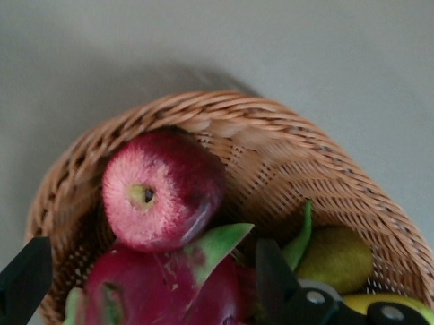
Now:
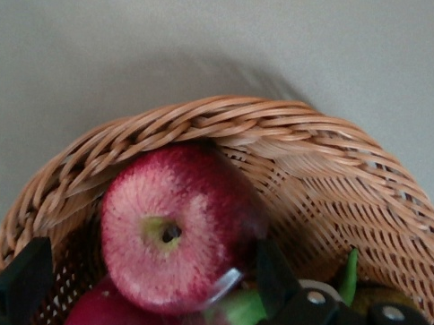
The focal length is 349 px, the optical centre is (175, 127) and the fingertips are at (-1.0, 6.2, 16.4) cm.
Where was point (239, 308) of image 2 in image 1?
[208, 241]
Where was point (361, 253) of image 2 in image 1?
[314, 203]
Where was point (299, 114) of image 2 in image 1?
[232, 98]
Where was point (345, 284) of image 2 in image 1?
[304, 228]
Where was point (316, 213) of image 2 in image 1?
[272, 176]
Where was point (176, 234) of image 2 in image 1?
[151, 195]
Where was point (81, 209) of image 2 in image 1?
[87, 197]
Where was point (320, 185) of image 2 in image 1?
[268, 152]
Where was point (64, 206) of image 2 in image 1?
[74, 193]
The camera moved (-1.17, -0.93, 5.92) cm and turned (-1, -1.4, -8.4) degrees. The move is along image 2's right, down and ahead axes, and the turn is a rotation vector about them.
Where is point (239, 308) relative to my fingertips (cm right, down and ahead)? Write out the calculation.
Match in image 1: (208, 241)
Lens distortion: small
With the camera's turn undone = (208, 241) rotated by (1, 1.4, 8.4) degrees = (200, 239)
Parallax in y = 239 - 308 = -69 px
Pixels from centre = 239 - 127 = 112 px
Depth = (focal length · move down - pixels from centre · move ahead) / parallax = (349 · (-0.93) - 112 · 5.92) / (-69) = (-324.57 - 663.04) / (-69) = -987.61 / (-69) = 14.3 cm
Right of the camera = (x - centre x) · depth / focal length = (239 - 175) · 14.3 / 349 = 2.6 cm
Down from the camera = (y - centre y) · depth / focal length = (308 - 127) · 14.3 / 349 = 7.4 cm
From the fingertips = (right, down, depth) - fingertips = (2.6, 7.4, 14.3) - (-1.0, 6.2, 16.4) = (3.6, 1.2, -2.1) cm
If I closed now, would that point be between the fingertips? maybe
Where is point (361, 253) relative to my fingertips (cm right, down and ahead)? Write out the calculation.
Match in image 1: (314, 203)
Lens distortion: small
With the camera's turn undone = (314, 203) rotated by (1, 1.4, 8.4) degrees = (311, 218)
Parallax in x = 311 - 361 = -50 px
Pixels from centre = 311 - 175 = 136 px
Depth = (focal length · move right - pixels from centre · move ahead) / parallax = (349 · (-1.17) - 136 · 5.92) / (-50) = (-408.33 - 805.12) / (-50) = -1213.45 / (-50) = 24.3 cm
Right of the camera ≈ 13.1 cm
Down from the camera ≈ 8.9 cm
From the fingertips = (right, down, depth) - fingertips = (13.1, 8.9, 24.3) - (-1.0, 6.2, 16.4) = (14.1, 2.7, 7.9) cm
If I closed now, would that point be between the fingertips? no
